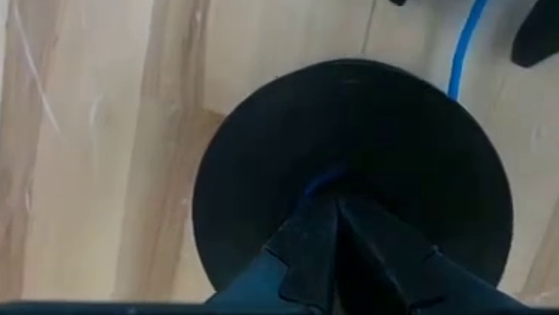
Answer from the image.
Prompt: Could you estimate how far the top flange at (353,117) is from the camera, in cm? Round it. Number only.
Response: 11

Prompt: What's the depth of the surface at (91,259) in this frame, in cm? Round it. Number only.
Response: 15

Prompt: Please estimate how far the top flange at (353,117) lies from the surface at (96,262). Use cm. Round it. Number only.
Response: 9

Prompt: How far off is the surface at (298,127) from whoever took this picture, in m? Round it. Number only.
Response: 0.11

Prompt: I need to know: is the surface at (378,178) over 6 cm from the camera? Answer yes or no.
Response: yes

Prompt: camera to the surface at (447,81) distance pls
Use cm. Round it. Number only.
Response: 12

